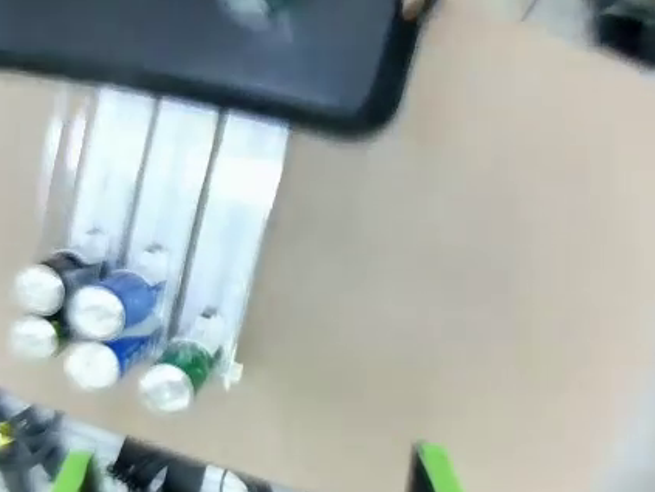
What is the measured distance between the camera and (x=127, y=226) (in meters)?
0.597

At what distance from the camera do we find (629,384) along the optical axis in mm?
604

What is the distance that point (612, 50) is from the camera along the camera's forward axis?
1.341 metres

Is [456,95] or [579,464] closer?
[456,95]

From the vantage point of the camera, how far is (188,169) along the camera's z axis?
0.587 meters

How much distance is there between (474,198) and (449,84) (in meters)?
0.123

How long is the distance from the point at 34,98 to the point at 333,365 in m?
0.468

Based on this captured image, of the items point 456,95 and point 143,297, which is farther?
point 456,95

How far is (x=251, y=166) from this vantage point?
58.4 centimetres

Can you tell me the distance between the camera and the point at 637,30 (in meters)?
1.299

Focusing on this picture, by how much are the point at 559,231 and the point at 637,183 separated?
0.113 metres

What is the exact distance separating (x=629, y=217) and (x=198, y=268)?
487 millimetres

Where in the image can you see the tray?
(84, 6)

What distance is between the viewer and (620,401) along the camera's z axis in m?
0.607

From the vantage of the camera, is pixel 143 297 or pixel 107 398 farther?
pixel 107 398

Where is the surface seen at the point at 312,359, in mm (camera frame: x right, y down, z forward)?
(-16, 126, 616)

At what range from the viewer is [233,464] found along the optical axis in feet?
2.099

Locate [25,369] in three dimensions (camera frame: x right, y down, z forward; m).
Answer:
(-0.385, 0.155, 0.638)
